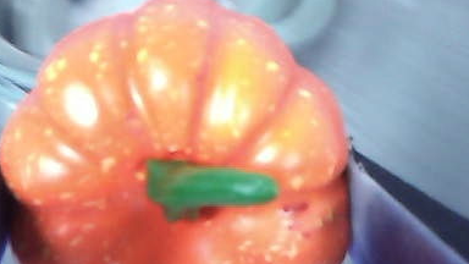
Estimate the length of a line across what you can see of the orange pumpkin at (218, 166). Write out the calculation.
Real size ≈ 7.6 cm
Endpoints: (0, 166), (345, 166)
Size in the image = 345 − 0 = 345 px
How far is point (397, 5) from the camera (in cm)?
48.4
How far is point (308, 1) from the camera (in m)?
0.357
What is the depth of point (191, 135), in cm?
11.2
